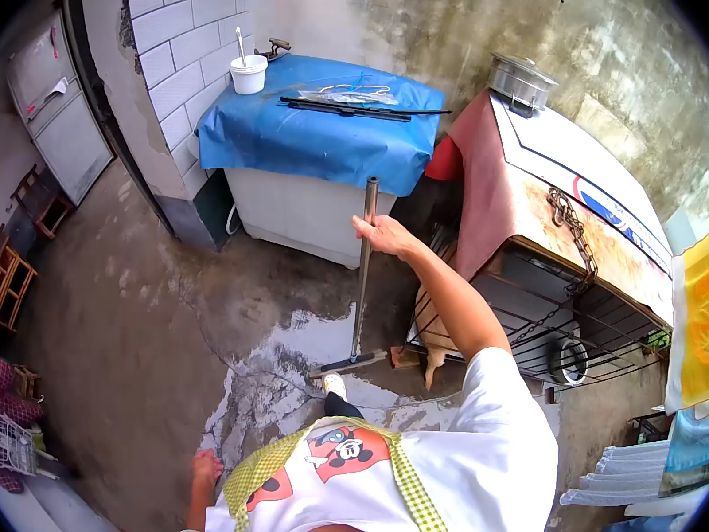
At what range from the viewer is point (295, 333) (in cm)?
127.7

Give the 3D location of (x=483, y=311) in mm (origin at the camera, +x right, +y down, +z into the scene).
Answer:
(185, 64, 357)

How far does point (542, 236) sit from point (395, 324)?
3.118ft

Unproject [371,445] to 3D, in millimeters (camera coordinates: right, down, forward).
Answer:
(18, 184, 236)

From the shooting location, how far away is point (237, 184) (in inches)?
41.82

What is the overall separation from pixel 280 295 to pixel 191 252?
0.61 m

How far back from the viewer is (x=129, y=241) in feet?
4.27

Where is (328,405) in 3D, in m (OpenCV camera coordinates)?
(-0.103, 0.554, 0.979)

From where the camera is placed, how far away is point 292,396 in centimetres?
115.9

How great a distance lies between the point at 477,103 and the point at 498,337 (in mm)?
989

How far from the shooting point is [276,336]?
4.131ft

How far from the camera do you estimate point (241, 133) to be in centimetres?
76.4

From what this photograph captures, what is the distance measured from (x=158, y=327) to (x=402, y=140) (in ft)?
4.53

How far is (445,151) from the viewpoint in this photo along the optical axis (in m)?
1.17

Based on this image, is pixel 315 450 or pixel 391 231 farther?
pixel 391 231

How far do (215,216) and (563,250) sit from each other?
1428 millimetres

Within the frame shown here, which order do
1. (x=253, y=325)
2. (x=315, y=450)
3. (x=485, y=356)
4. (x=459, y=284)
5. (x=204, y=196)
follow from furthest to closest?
(x=253, y=325) → (x=204, y=196) → (x=459, y=284) → (x=485, y=356) → (x=315, y=450)

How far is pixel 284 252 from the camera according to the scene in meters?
1.49

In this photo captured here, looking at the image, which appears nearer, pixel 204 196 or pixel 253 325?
pixel 204 196

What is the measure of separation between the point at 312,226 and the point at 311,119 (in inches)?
21.45

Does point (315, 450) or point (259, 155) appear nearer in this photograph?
point (315, 450)

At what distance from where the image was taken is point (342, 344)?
1.33m

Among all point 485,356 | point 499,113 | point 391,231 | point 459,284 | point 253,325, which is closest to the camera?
point 485,356
